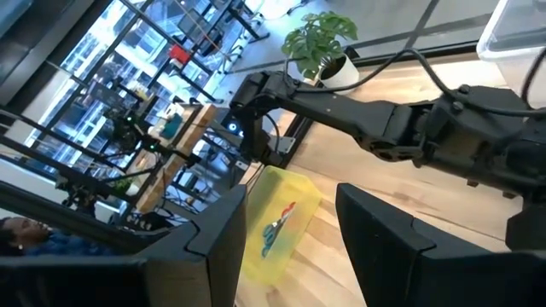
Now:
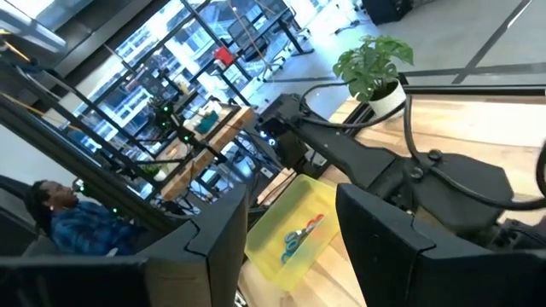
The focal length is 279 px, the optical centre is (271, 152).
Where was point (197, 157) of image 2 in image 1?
[167, 164]
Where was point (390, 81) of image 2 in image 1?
[338, 57]
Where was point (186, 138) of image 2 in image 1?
[152, 147]
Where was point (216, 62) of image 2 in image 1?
[172, 62]
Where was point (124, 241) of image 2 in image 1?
hidden
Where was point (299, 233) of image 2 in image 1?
[274, 225]
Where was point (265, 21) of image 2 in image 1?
[215, 12]
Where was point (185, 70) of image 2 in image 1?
[143, 74]
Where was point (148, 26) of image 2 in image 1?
[93, 34]
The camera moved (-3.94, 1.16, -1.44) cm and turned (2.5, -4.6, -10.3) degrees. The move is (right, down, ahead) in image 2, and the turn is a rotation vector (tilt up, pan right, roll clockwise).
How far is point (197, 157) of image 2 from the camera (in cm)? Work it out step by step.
In image 1: (167, 164)
Lens distortion: small
Corrected for the turn = (167, 164) rotated by (-2.5, 4.6, 10.3) degrees = (190, 159)
Parallax in x = 190 - 197 = -7 px, too small to triangulate
Depth by eye ≈ 173.1 cm
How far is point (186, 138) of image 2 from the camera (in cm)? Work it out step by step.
In image 1: (152, 147)
Lens distortion: small
Corrected for the turn = (152, 147) rotated by (-2.5, 4.6, 10.3) degrees = (179, 141)
Parallax in x = 179 - 186 = -7 px, too small to triangulate
Depth by eye ≈ 184.1 cm
